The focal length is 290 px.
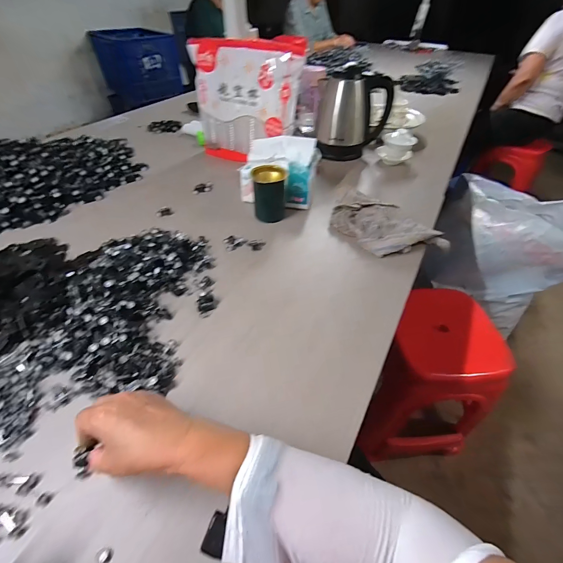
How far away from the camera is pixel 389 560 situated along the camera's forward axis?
237 mm

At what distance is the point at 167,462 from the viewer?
0.25 metres

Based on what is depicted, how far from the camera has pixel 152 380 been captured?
365 mm

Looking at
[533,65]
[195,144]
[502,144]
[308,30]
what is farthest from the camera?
[308,30]

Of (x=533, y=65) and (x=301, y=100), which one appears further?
(x=533, y=65)

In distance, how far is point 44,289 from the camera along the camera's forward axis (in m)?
0.46

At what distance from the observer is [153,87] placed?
2.34 metres

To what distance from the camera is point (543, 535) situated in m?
0.78

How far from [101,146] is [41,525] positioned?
2.813 feet

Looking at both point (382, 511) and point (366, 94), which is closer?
point (382, 511)

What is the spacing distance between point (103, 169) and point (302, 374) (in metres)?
0.72

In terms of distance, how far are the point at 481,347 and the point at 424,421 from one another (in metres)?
0.47

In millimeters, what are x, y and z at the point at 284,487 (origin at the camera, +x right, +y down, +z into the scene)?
(3, 176, 248)

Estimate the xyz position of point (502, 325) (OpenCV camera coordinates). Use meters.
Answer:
(0.752, 0.149, 0.986)

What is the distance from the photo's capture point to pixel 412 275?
1.710 ft

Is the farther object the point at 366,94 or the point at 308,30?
the point at 308,30

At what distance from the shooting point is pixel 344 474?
0.27 metres

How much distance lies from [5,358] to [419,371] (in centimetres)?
78.5

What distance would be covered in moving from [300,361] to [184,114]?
1165 millimetres

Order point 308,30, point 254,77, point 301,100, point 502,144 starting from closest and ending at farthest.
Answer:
point 254,77 → point 301,100 → point 502,144 → point 308,30

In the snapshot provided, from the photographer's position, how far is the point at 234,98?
747 mm

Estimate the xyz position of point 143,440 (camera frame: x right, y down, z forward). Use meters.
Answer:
(-0.126, 0.146, 0.267)

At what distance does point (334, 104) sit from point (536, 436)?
1.25 metres
